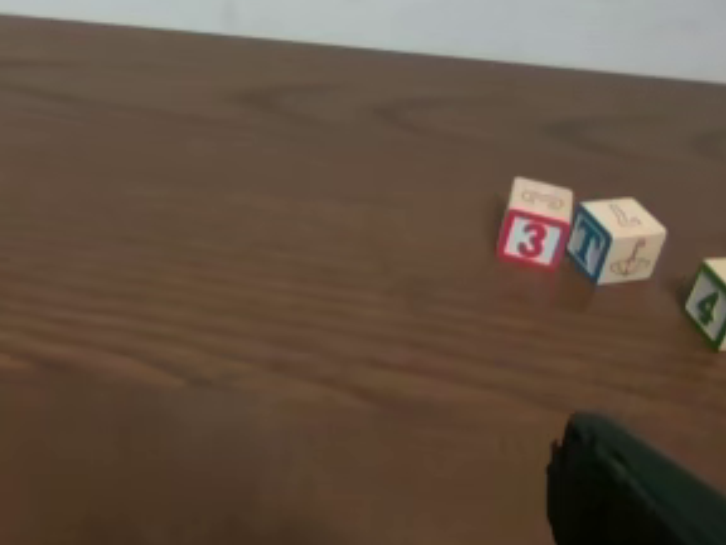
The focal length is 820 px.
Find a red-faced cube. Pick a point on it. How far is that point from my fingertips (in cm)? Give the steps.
Where the fingertips would meet: at (250, 453), depth ~ 9.5 cm
Red-faced cube: at (535, 225), depth ~ 39.0 cm
Forward = object depth - fingertip depth = 39.0 - 9.5 = 29.5 cm
Right of the fingertips ~ 13.3 cm
Down from the fingertips ~ -0.4 cm
Total distance = sqrt(forward**2 + right**2 + down**2) = sqrt(29.5**2 + 13.3**2 + (-0.4)**2) = 32.4 cm
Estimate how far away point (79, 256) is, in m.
0.388
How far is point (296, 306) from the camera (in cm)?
36.7
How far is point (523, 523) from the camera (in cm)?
28.0
